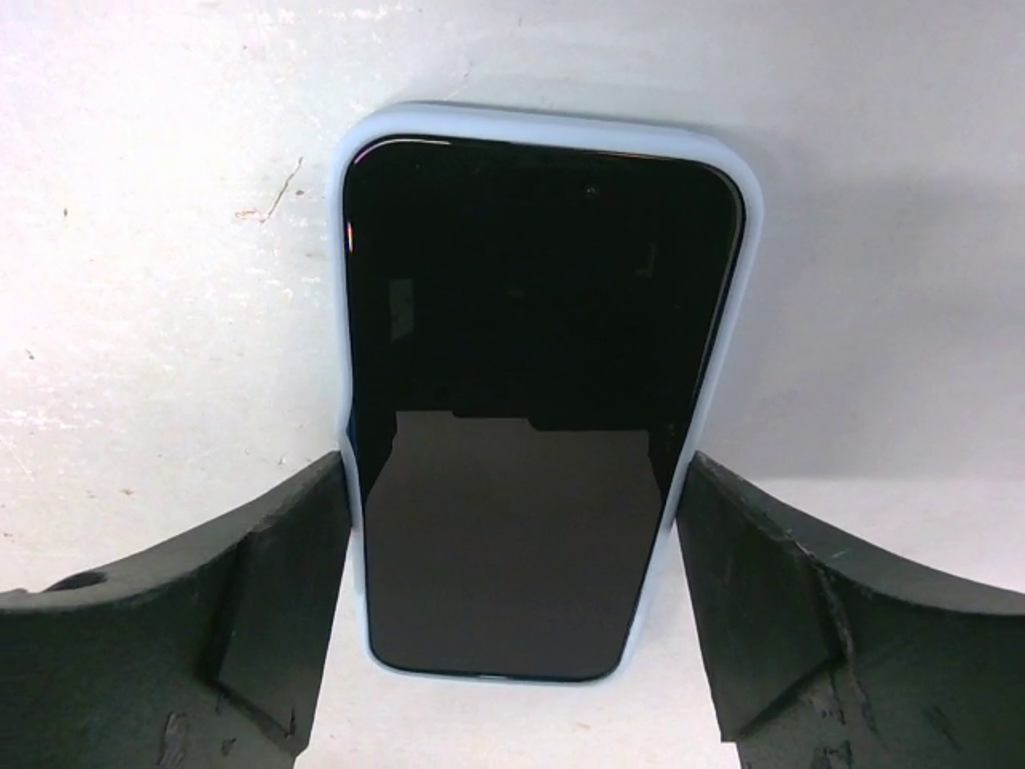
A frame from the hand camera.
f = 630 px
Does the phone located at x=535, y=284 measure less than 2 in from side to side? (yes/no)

no

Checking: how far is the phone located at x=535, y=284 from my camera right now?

The camera sees the phone located at x=535, y=284 at a depth of 11.5 cm.

